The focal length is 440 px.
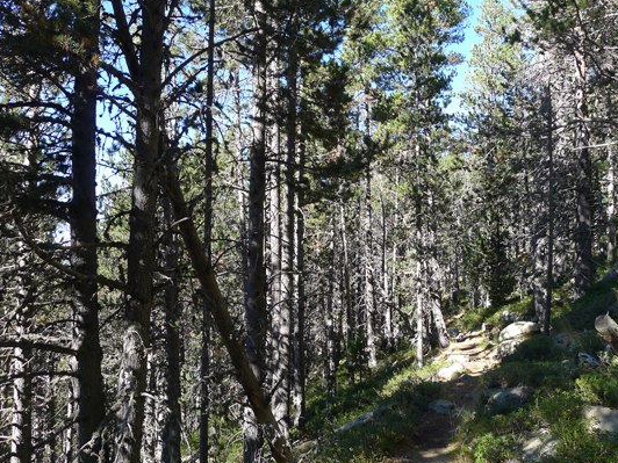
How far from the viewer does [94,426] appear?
501 centimetres

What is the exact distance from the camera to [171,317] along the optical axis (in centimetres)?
440

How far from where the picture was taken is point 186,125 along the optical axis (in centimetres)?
329

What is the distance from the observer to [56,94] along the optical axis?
6268 millimetres

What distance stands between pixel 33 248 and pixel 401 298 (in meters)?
34.8

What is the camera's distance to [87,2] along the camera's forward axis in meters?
4.32

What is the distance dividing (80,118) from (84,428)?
393cm

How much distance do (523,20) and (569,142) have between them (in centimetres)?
491

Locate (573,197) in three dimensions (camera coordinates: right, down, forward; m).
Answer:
(11.85, -1.51, 19.52)

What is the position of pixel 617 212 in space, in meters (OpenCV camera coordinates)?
(18.81, -1.13, 26.54)

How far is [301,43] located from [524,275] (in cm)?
1689

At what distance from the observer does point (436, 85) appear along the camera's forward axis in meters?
16.6

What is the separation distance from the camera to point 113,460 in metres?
3.39

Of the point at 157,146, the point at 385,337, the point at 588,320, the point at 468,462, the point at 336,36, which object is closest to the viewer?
the point at 157,146

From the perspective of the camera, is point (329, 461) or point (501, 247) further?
point (501, 247)

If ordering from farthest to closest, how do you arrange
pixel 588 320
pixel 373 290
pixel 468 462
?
pixel 373 290 > pixel 588 320 > pixel 468 462

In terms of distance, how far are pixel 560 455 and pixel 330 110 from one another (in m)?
8.83

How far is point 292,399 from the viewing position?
744 inches

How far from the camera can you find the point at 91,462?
4786mm

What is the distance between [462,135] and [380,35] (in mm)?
13156

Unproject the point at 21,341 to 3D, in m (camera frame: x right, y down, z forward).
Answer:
(-2.21, 0.85, 3.37)

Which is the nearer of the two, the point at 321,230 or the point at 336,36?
the point at 336,36

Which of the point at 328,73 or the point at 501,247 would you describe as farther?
the point at 501,247
